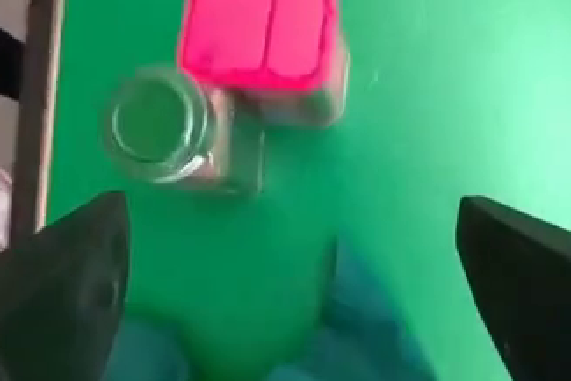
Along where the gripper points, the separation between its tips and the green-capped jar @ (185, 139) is 10.2 cm.
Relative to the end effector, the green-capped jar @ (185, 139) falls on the left.
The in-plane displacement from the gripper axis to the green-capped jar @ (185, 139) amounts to 3.4 cm left and 2.7 cm down.
